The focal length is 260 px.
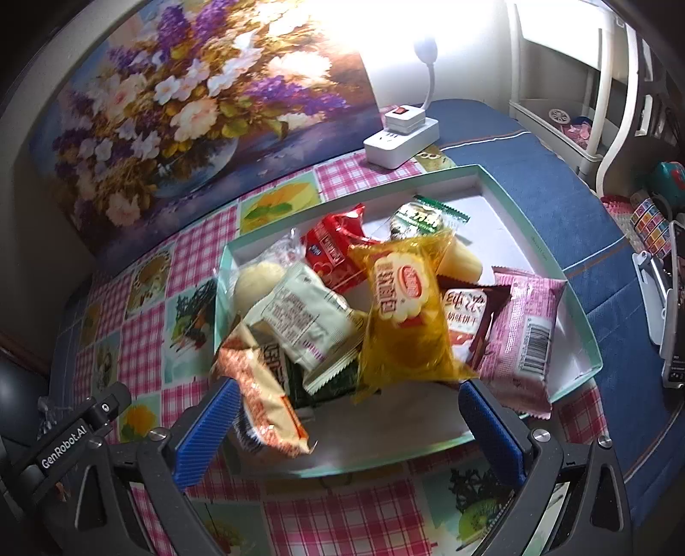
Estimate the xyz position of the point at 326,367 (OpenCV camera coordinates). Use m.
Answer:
(-0.013, 0.042, 0.161)

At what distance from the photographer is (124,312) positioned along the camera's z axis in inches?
12.51

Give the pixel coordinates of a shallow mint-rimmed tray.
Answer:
(579,308)

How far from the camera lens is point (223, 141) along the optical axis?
0.937 feet

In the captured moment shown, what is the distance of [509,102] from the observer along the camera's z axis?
0.334 m

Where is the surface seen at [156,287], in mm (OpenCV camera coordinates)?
(-284, -21, 315)

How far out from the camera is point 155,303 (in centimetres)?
29.9

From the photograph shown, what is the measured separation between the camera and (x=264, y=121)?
0.916ft

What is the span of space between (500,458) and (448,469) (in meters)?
0.108

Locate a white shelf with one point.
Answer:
(600,86)

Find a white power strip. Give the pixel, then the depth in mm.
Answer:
(400, 139), 273 mm

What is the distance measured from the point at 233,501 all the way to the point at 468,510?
0.631ft

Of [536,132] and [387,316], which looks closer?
[387,316]

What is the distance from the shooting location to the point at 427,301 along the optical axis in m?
0.131

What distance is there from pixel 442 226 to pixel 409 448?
18.0cm

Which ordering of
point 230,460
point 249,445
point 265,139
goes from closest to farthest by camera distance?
1. point 249,445
2. point 230,460
3. point 265,139

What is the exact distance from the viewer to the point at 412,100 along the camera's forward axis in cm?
37.3

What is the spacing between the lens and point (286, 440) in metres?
0.130

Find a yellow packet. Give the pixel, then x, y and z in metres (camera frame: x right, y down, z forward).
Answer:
(407, 308), at (0.031, 0.004, 0.131)

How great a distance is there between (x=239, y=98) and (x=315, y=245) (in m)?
0.253

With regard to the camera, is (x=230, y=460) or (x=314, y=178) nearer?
(x=230, y=460)
